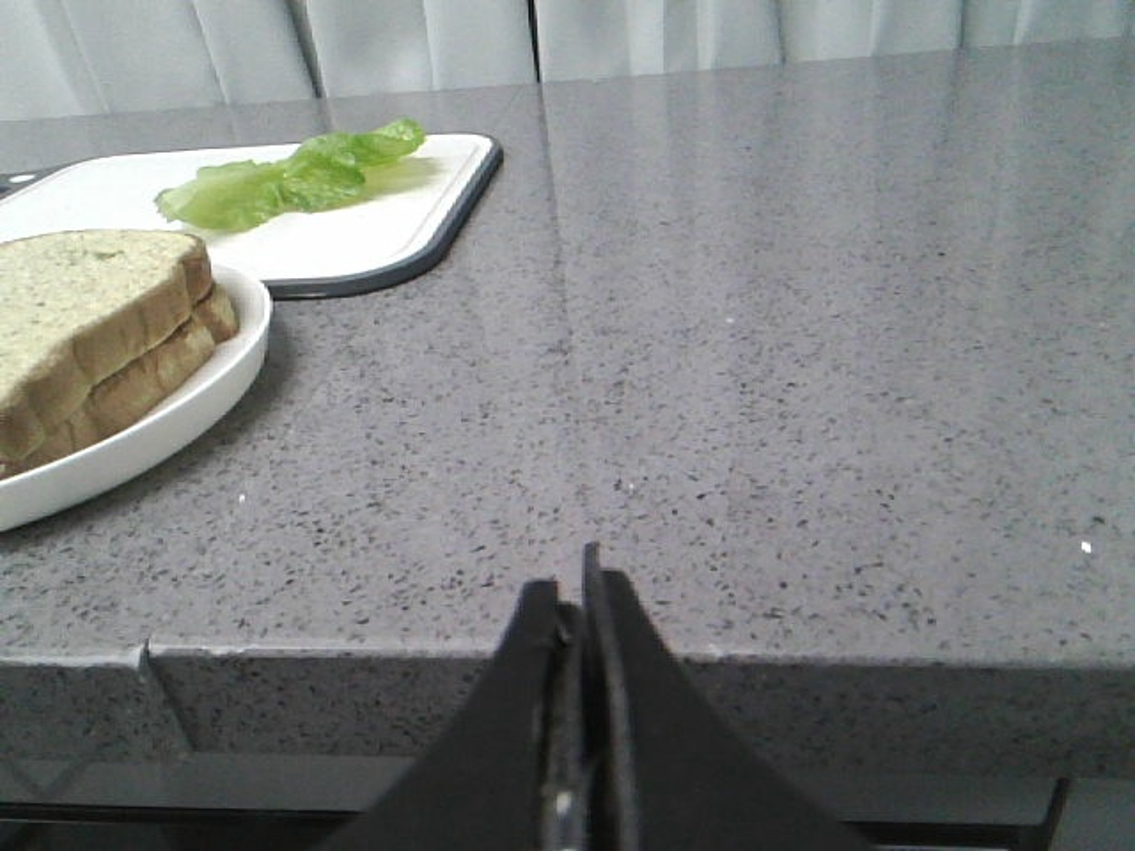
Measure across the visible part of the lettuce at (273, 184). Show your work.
Physical size ≈ 14.4 cm
Endpoints: (161, 213), (416, 149)
Apparent size = sqrt((416 - 161)^2 + (213 - 149)^2) = 263 px
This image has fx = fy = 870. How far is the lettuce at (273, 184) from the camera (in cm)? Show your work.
Distance = focal length * physical size / apparent size = 870 * 14.4 / 263 = 47.6 cm
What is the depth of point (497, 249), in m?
0.419
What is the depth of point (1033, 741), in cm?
19.3
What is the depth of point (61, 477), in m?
0.250
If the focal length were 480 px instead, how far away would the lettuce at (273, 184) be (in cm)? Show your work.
Distance = focal length * physical size / apparent size = 480 * 14.4 / 263 = 26.3 cm
